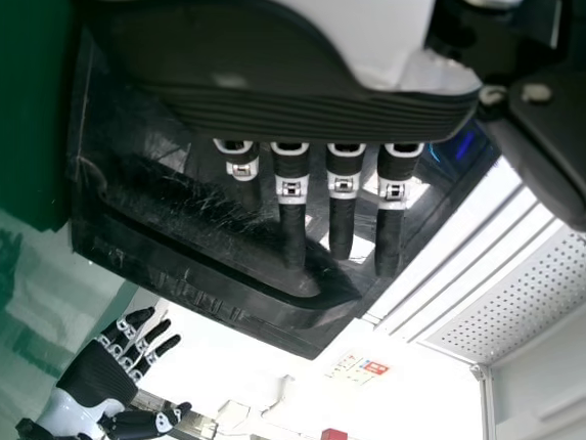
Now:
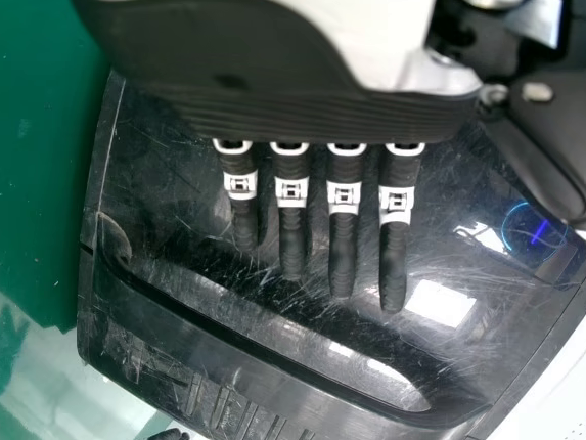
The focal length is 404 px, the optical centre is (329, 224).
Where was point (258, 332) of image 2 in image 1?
[199, 232]
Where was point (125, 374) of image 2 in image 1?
[111, 261]
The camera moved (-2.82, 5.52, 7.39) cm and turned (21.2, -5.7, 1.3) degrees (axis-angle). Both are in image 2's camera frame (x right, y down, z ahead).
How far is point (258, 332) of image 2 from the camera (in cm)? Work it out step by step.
Match in image 1: (199, 232)
Lens distortion: small
With the camera's turn undone = (199, 232) rotated by (-21.2, 5.7, -1.3) degrees = (236, 390)
Shift in y = 390 - 332 = 58 px
Pixels from centre = 390 - 224 = 166 px
Depth = (focal length · move down - pixels from centre · move ahead) / shift = (404 · 5.52 - 166 · 7.39) / 58 = (2230.08 - 1226.74) / 58 = 1003.34 / 58 = 17.3 cm
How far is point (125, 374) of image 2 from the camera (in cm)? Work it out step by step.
Match in image 1: (111, 261)
Lens distortion: too large to triangulate
Depth by eye ≈ 21.1 cm
